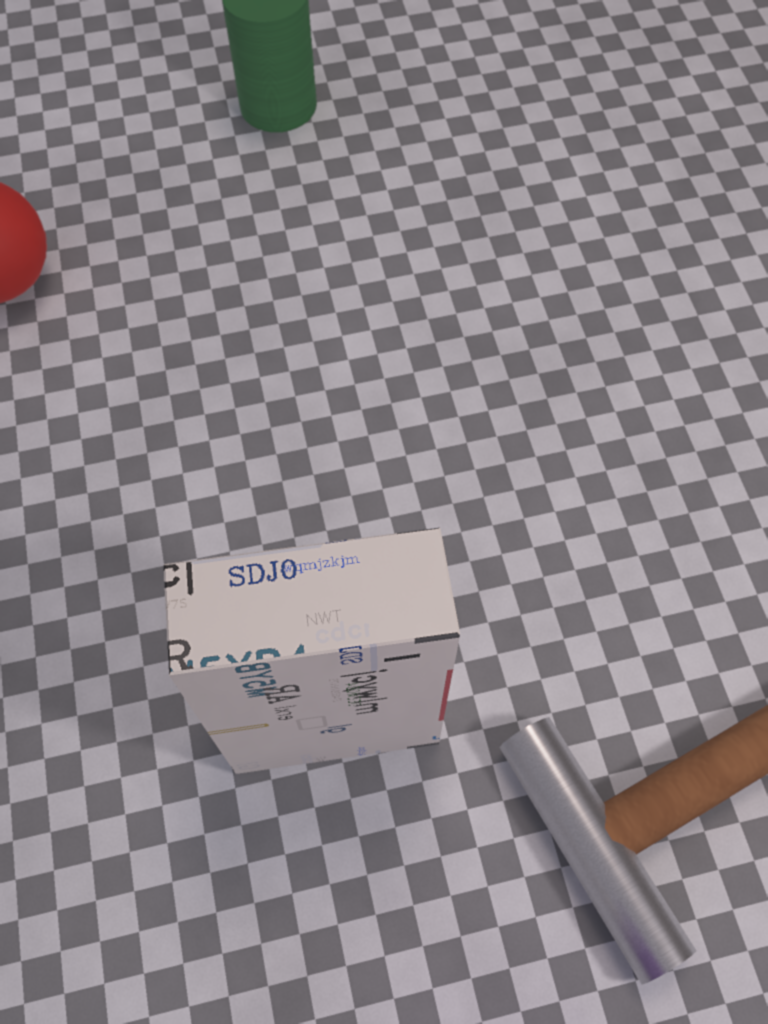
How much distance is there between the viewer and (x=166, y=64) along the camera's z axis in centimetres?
66.1

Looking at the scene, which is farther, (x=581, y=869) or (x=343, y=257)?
(x=343, y=257)

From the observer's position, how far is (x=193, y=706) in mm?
352

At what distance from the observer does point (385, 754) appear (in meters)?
0.460

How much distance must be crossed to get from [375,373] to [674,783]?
0.264 m

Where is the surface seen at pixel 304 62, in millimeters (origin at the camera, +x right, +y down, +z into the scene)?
(-48, -270, 599)

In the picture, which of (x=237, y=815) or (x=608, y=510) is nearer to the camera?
(x=237, y=815)

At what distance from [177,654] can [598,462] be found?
0.284 metres

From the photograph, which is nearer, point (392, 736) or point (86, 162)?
point (392, 736)

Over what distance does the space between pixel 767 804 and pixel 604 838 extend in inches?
3.41

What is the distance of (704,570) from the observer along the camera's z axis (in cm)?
50.0

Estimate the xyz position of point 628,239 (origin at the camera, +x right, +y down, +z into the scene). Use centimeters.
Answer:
(14.6, -16.2, 59.4)

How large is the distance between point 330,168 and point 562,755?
1.266ft

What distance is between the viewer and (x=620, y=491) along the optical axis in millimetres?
519

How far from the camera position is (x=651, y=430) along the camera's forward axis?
0.536 metres

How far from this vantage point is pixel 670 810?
425mm

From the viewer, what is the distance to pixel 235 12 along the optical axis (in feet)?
1.854
